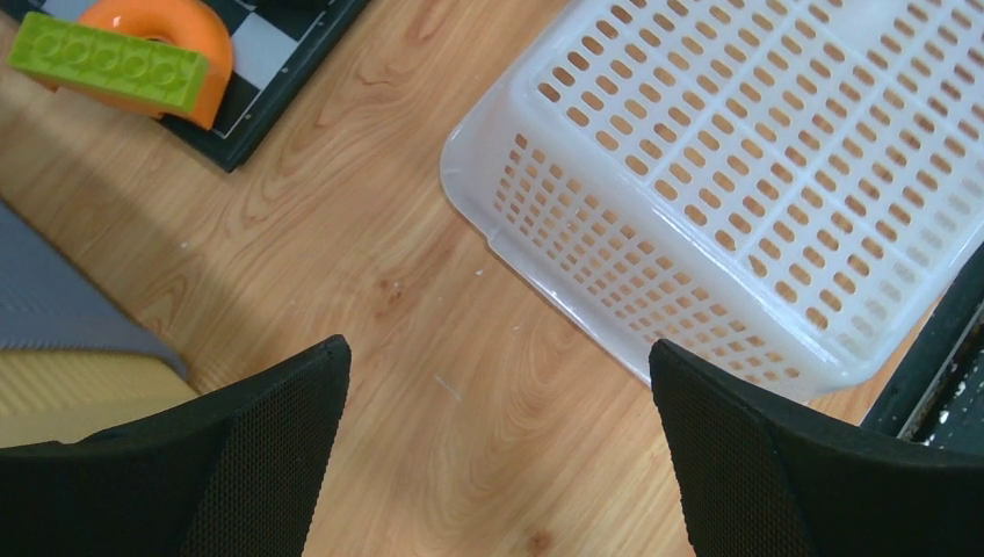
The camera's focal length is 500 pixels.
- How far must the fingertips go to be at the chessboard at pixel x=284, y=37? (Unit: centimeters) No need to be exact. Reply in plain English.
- 26 centimetres, roughly.
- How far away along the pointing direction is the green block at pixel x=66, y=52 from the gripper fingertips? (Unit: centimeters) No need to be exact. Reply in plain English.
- 18 centimetres more.
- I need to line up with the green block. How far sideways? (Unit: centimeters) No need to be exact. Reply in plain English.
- Probably 23 centimetres to the left.
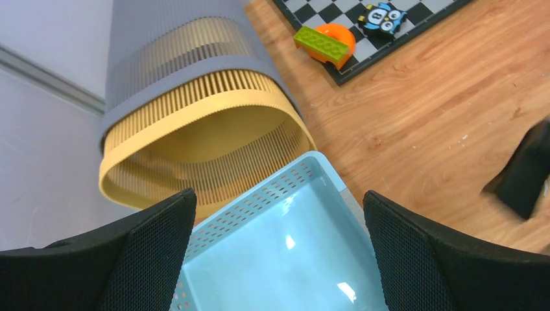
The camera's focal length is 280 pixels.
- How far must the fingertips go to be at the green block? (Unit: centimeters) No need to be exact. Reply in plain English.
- 41 centimetres, roughly.
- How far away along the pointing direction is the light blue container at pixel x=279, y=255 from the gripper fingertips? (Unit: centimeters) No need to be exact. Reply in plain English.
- 8 centimetres more.
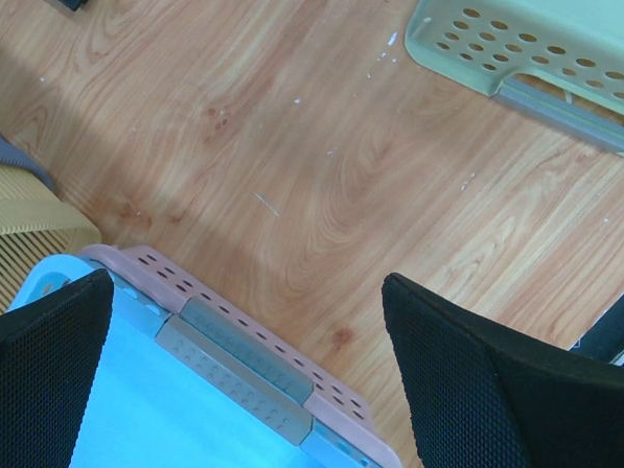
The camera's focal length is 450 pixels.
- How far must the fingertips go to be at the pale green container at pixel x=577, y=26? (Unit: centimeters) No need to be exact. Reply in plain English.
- 18 centimetres, roughly.
